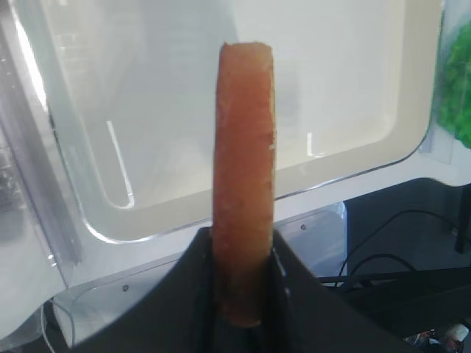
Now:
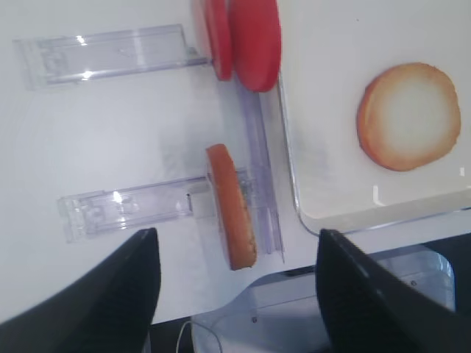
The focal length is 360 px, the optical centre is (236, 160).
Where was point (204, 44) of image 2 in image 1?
out of view
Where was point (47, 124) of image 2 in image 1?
out of view
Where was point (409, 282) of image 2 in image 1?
[299, 227]
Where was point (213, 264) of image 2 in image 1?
out of view
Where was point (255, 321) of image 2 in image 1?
[126, 289]
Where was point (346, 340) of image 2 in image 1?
on the gripper
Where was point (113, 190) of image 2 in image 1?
out of view
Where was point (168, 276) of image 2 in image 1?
out of view
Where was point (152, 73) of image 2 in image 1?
out of view
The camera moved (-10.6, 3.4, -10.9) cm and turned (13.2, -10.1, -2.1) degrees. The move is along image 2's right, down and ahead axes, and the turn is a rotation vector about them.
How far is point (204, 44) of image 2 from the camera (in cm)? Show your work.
In image 1: out of view, so can't triangulate
Depth by eye ≈ 29.9 cm
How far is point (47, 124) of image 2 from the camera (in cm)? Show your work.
In image 1: out of view, so can't triangulate
Depth by eye ≈ 29.9 cm
